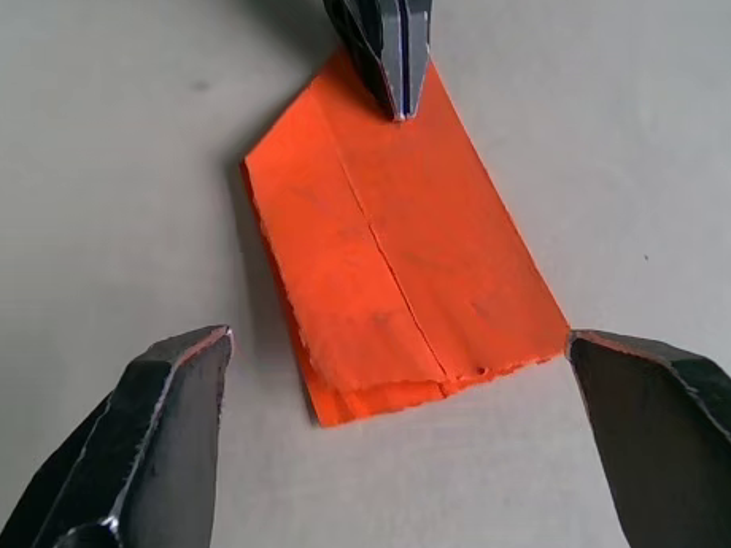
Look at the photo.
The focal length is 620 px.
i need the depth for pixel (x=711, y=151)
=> 221 millimeters from the camera.
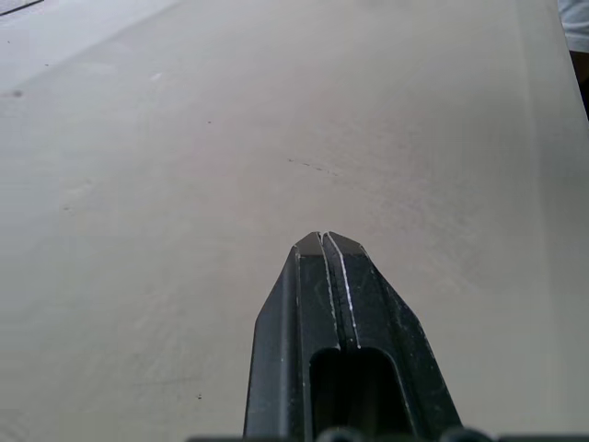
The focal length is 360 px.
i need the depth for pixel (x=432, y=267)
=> 137 millimeters from the camera.
